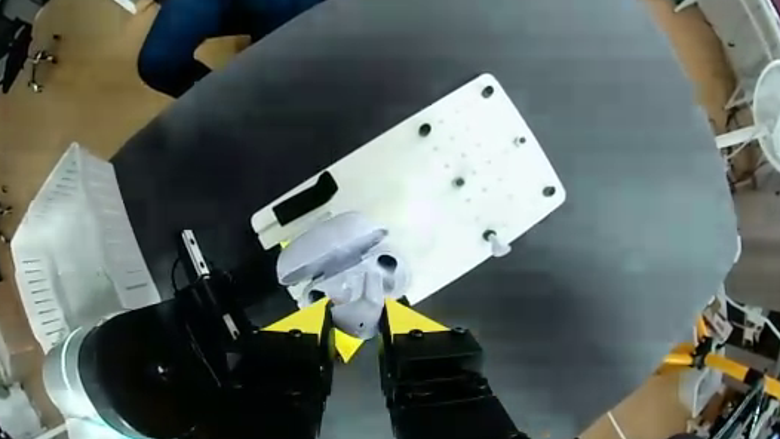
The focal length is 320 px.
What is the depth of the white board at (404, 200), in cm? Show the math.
Actual size ≈ 15.9 cm
Edge pixels: (369, 143), (453, 281)
Size in the image = √((453 - 369)² + (281 - 143)²) = 162 px
Depth = focal length · actual size / size in the image = 320 · 15.9 / 162 = 31.4 cm
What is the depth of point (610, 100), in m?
0.292
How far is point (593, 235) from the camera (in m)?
0.284
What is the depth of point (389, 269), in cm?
12.4
